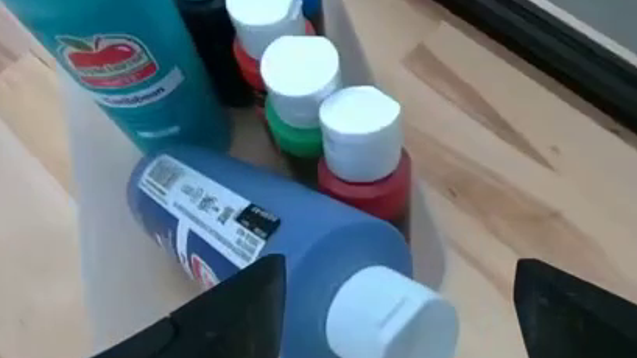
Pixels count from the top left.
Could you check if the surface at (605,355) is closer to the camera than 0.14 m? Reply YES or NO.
YES
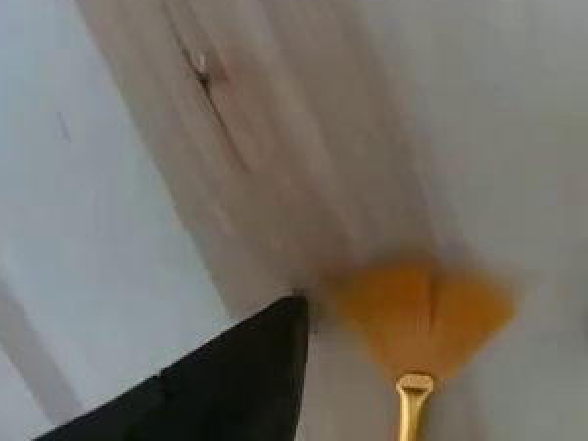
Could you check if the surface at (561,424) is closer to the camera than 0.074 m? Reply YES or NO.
NO
